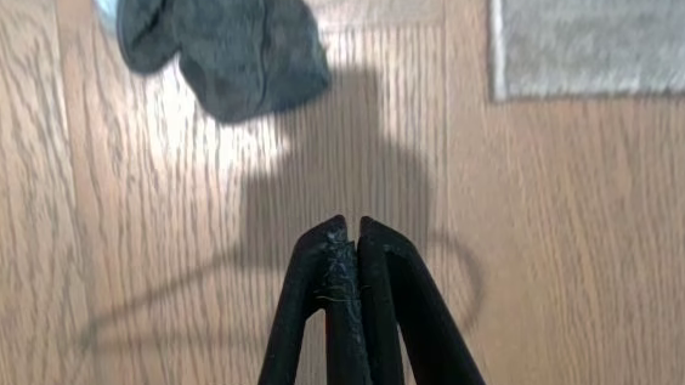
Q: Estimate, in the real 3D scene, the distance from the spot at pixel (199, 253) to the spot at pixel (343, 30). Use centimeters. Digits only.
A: 17.7
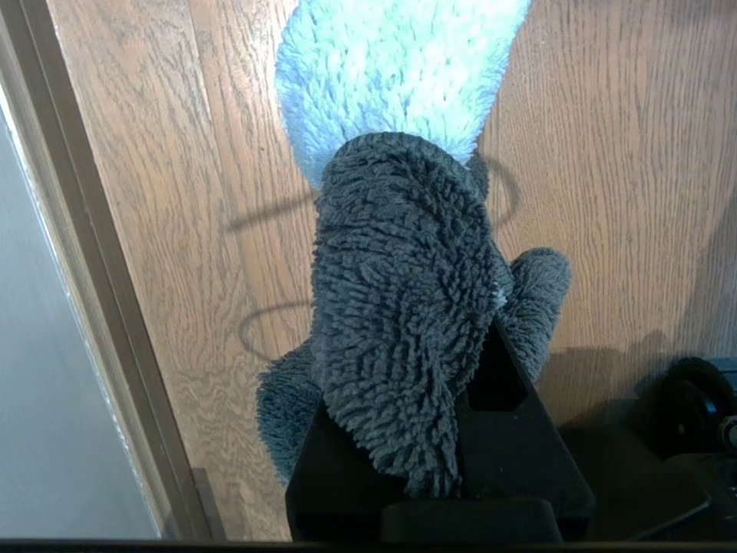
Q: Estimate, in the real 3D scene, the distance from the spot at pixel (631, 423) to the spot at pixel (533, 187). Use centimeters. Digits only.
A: 31.1
